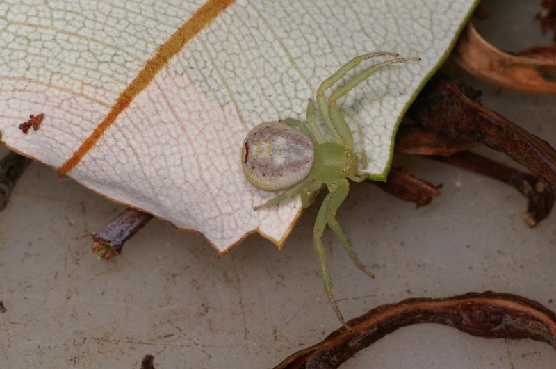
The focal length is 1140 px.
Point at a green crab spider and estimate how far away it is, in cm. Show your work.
Pixel: (315, 162)
Edges: (338, 318), (340, 68)
Span in the image = sqrt((340 - 338)**2 + (318 - 68)**2) = 250 px
Real span ~ 1.8 cm
Distance = focal length * real span / span in the image = 1140 * 1.8 / 250 = 8.2 cm
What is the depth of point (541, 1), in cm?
9.3
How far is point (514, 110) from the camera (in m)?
0.09
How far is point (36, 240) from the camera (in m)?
0.09
